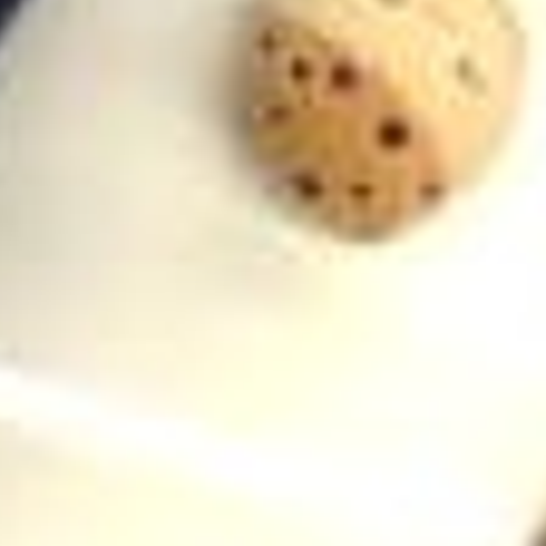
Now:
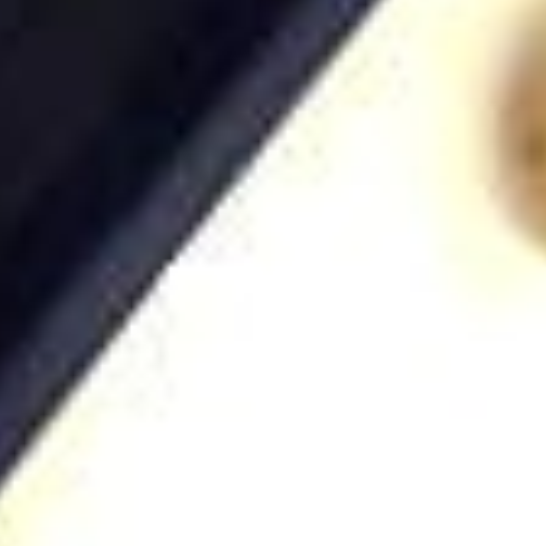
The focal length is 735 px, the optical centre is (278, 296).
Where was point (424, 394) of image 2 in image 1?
[212, 364]
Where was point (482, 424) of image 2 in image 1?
[278, 385]
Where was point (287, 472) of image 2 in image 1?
[99, 455]
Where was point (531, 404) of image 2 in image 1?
[322, 360]
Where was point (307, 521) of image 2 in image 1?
[130, 501]
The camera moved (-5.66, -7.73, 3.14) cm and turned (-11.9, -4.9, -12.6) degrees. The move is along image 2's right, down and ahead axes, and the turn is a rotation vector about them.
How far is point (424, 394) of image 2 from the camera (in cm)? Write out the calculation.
In image 1: (212, 364)
Lens distortion: small
With the camera's turn undone = (212, 364) rotated by (11.9, 4.9, 12.6) degrees = (278, 203)
Parallax in y = 203 - 394 = -191 px
Pixels from centre = 203 - 296 = -93 px
Depth = (focal length × move down - pixels from centre × move ahead) / parallax = (735 × (-7.73) - (-93) × 3.14) / (-191) = (-5681.55 - (-292.02)) / (-191) = -5389.53 / (-191) = 28.2 cm
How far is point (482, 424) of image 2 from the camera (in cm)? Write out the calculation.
In image 1: (278, 385)
Lens distortion: too large to triangulate
Depth ≈ 29.1 cm
